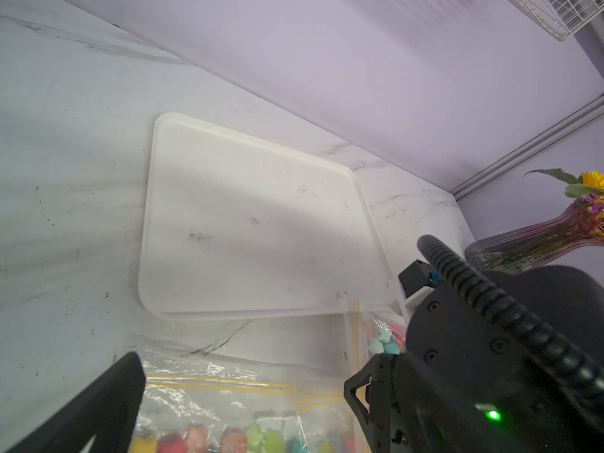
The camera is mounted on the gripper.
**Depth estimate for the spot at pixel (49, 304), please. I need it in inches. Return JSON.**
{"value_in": 7.2}

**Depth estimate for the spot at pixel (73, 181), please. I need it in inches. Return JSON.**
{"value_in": 9.2}

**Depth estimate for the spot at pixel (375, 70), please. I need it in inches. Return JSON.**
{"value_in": 20.6}

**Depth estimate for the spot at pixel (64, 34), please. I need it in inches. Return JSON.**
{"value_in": 12.0}

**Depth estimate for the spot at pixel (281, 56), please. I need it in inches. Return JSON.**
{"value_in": 18.5}

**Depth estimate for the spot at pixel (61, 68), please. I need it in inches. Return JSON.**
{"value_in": 11.1}

